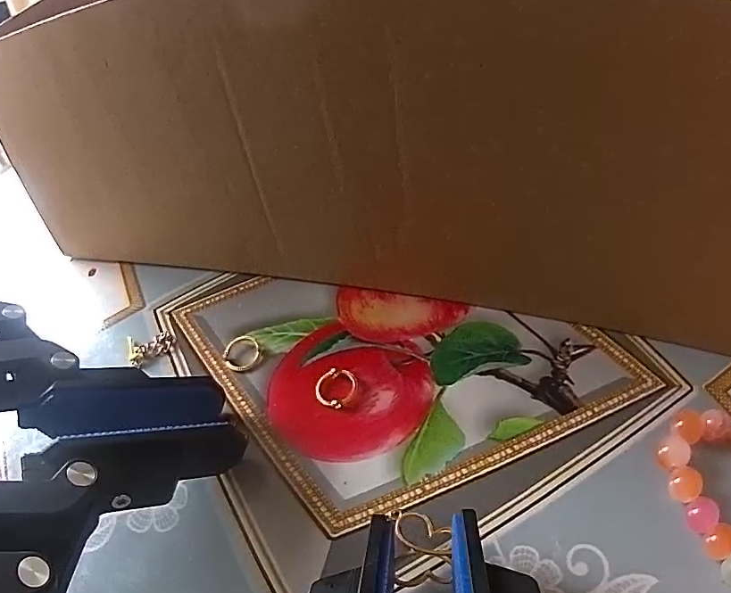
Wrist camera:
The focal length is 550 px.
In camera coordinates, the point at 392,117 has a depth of 13 cm.
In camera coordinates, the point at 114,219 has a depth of 20 cm.
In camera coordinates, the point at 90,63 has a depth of 14 cm.
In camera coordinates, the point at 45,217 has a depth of 22 cm.
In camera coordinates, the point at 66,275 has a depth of 23 cm.
